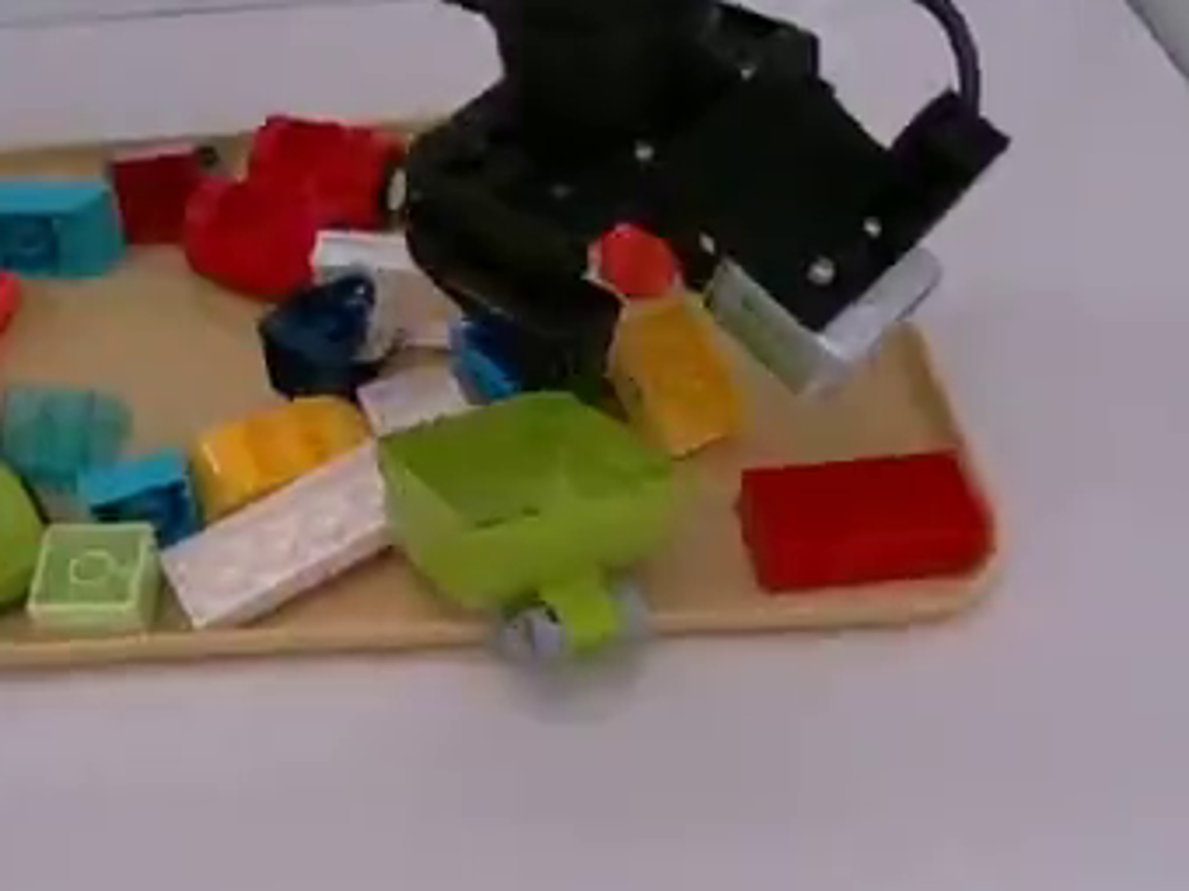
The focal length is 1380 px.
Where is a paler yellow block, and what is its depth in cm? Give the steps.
Location: (246, 455)
Edge pixels: (196, 483), (352, 405)
Span in the image = sqrt((352 - 196)^2 + (483 - 405)^2) = 174 px
Physical span: about 5.6 cm
Distance = focal length * physical span / span in the image = 1380 * 5.6 / 174 = 44.4 cm
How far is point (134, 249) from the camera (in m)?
0.54
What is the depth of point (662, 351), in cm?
45.7
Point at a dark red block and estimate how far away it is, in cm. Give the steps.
Location: (907, 515)
Edge pixels: (744, 533), (988, 511)
Span in the image = sqrt((988 - 744)^2 + (533 - 511)^2) = 245 px
Physical span: about 7.1 cm
Distance = focal length * physical span / span in the image = 1380 * 7.1 / 245 = 40.0 cm
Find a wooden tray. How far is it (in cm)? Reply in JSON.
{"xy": [152, 333], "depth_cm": 50.5}
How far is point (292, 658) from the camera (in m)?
0.41
